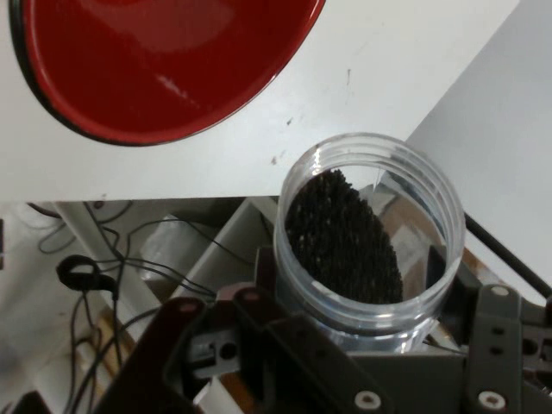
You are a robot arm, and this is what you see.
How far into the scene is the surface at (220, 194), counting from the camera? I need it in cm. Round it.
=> Roughly 46 cm from the viewpoint.
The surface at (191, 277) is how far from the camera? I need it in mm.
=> Its depth is about 1386 mm.
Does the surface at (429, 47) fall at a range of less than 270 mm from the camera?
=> No
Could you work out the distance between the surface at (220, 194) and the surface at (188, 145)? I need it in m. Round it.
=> It comes to 0.09 m.
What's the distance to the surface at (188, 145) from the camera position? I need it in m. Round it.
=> It's about 0.38 m away.
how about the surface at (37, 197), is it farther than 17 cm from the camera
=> Yes
